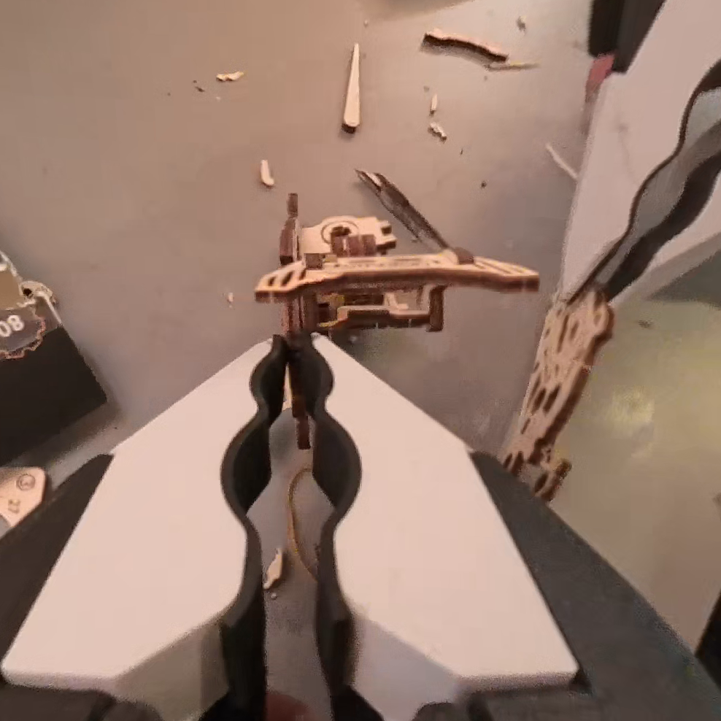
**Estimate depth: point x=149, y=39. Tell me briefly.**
10.1 inches, roughly.

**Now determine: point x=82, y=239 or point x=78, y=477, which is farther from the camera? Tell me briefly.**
Point x=82, y=239, by depth.

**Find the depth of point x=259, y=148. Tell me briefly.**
9.6 inches or so.

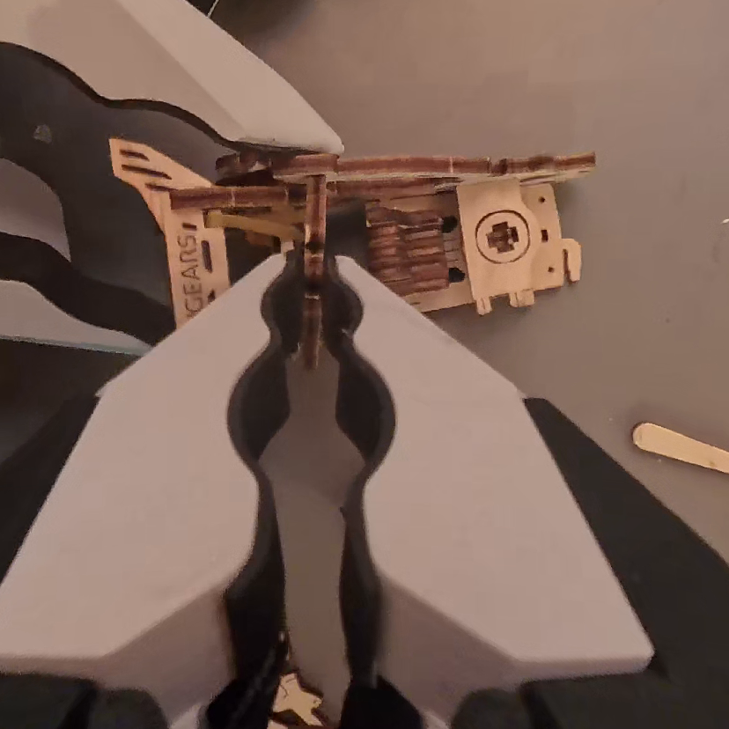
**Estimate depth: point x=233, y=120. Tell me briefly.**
5.2 inches, roughly.

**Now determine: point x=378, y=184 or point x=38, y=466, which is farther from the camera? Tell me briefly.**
Point x=378, y=184, by depth.

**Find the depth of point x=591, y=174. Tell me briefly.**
7.3 inches or so.

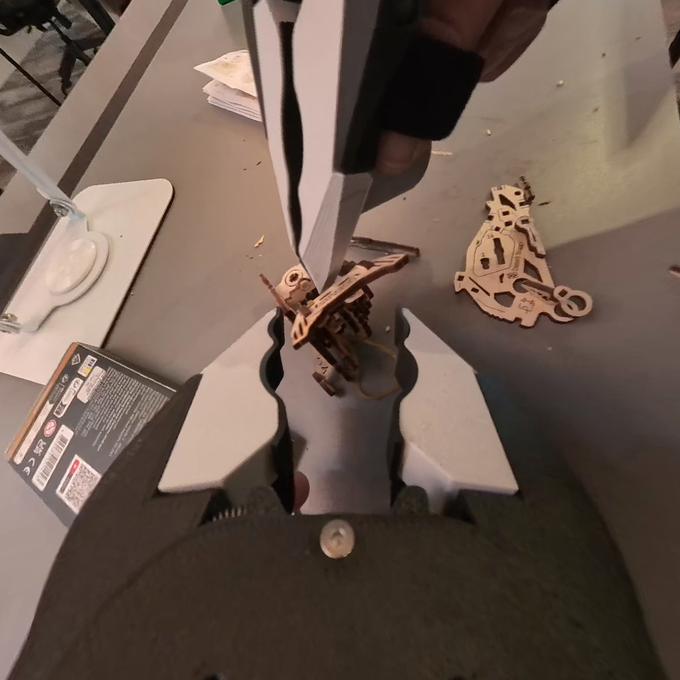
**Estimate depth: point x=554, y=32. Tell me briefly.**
8.5 inches, roughly.

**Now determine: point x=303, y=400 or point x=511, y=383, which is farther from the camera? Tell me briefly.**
Point x=303, y=400, by depth.

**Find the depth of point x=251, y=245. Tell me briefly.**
9.3 inches or so.

